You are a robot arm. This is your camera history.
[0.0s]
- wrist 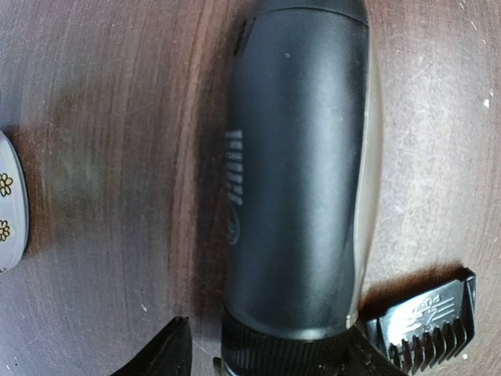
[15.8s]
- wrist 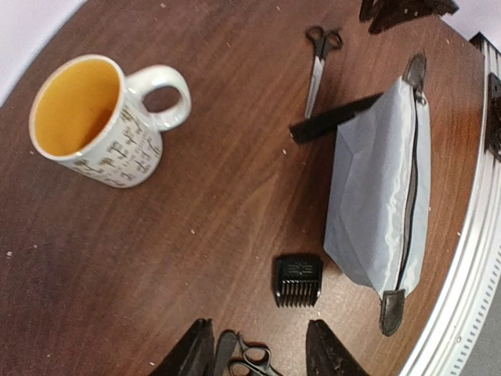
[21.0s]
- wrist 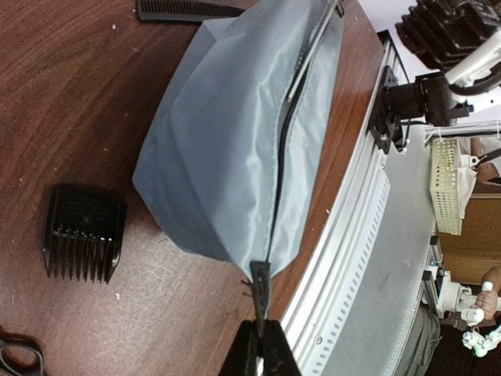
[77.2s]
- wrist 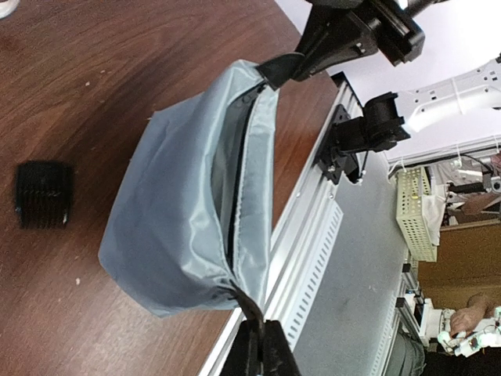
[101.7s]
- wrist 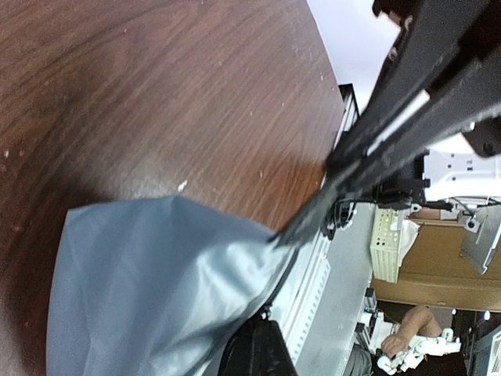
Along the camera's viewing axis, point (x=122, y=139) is 13.5 cm out.
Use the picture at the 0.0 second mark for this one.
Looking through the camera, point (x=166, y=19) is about 8.1 cm away.
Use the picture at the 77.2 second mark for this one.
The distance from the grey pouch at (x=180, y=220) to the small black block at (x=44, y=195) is 14.1 cm.
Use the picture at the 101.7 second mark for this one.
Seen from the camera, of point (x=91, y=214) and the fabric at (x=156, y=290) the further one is point (x=91, y=214).
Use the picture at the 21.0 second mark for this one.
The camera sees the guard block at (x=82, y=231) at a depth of 12.6 cm.
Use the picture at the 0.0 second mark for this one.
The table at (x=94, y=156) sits 9.4 cm from the camera.
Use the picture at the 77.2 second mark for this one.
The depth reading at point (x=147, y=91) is 24.8 cm.
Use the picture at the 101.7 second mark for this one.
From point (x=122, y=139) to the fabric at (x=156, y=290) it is 9.5 cm.
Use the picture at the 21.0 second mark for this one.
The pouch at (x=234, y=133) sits 8.8 cm from the camera.
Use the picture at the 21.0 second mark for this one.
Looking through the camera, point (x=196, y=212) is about 9.0 cm away.
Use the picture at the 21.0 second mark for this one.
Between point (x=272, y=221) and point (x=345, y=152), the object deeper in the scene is point (x=345, y=152).
